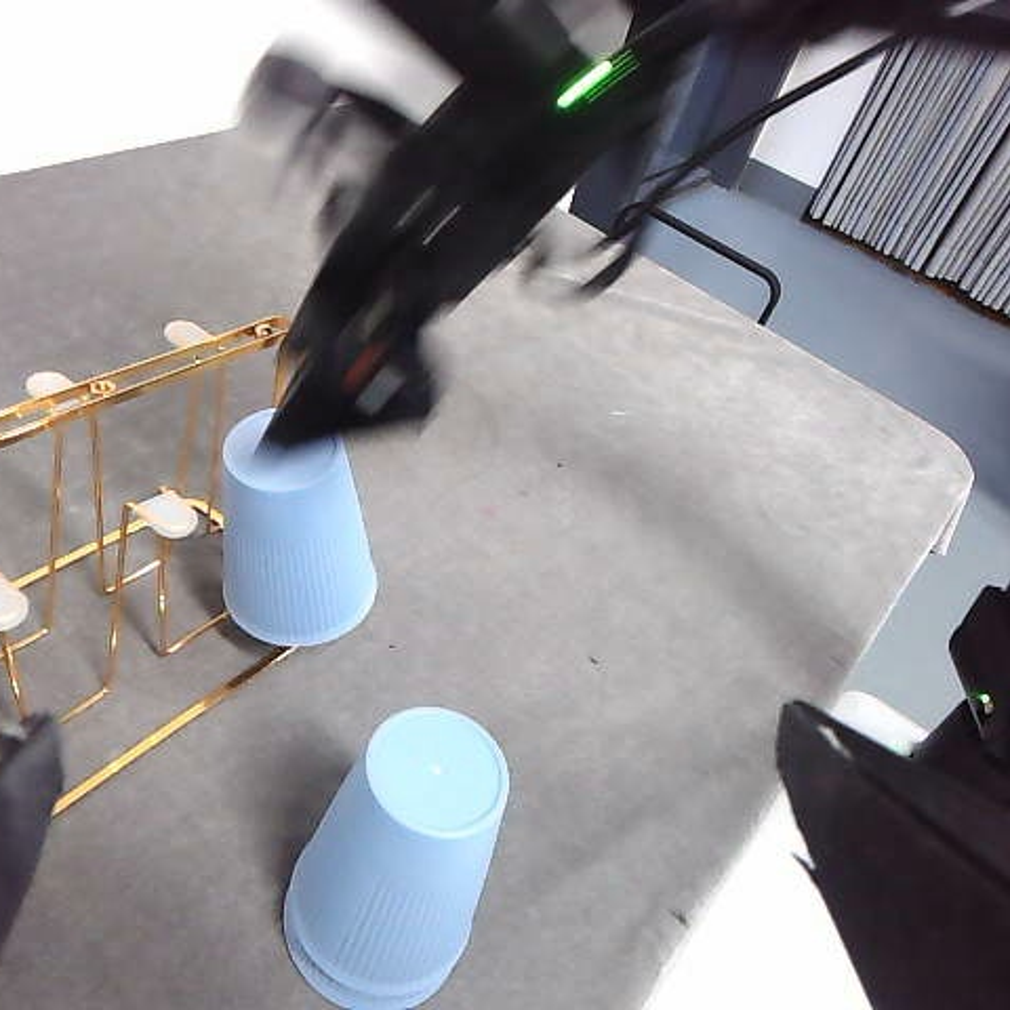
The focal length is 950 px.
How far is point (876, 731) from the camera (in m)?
0.616
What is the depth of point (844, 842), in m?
0.105
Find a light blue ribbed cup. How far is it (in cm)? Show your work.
Position in the image: (390, 872)
Endpoints: (314, 836), (482, 882)
Span in pixels = √((482 - 314)² + (882 - 836)²) = 174 px
Physical span ≈ 7.3 cm
Distance from the camera = focal length · physical span / span in pixels = 950 · 7.3 / 174 = 39.9 cm
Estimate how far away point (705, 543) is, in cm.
71.5
